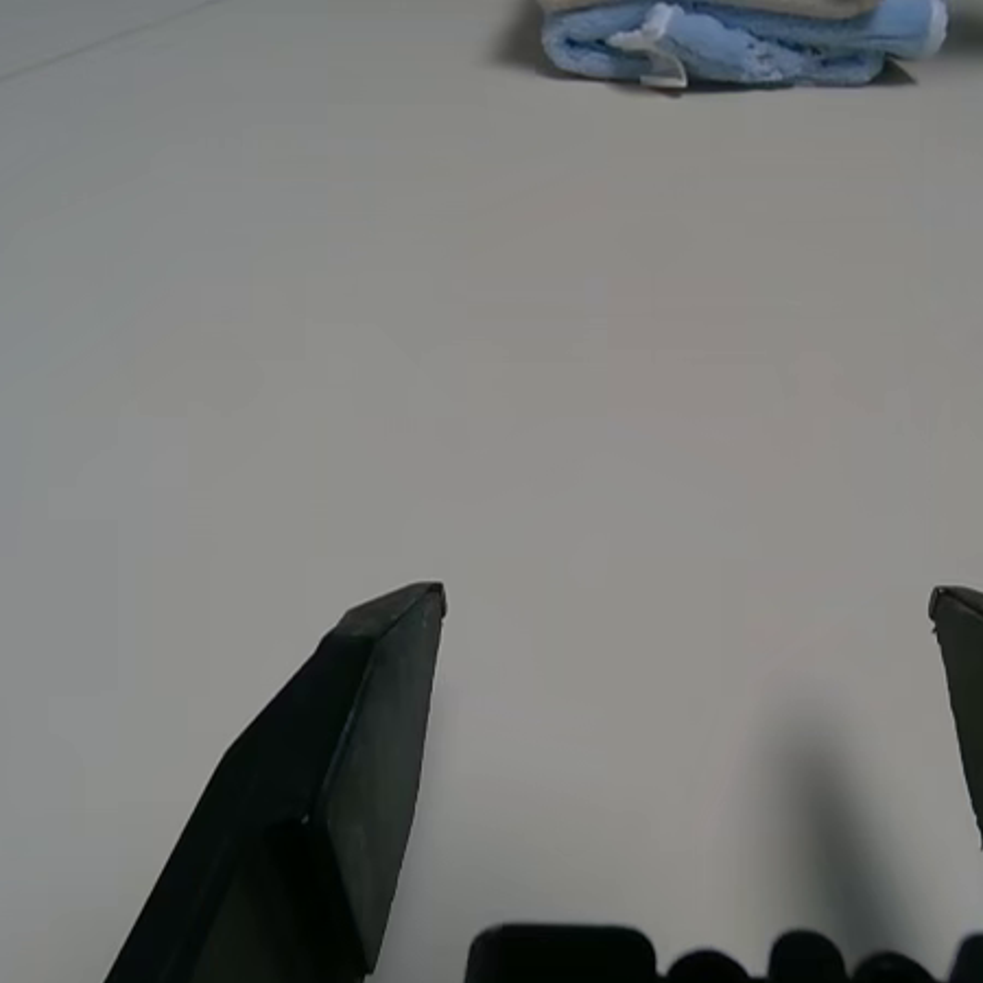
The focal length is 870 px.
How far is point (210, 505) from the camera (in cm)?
21.0
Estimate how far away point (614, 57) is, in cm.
43.5
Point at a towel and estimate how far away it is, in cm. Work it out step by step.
Location: (662, 42)
Opposite edges: (545, 47), (944, 37)
Apparent span = sqrt((944 - 545)^2 + (47 - 37)^2) = 399 px
Actual span: about 20.1 cm
Depth = focal length * actual span / apparent span = 870 * 20.1 / 399 = 43.8 cm
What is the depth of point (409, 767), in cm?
10.5
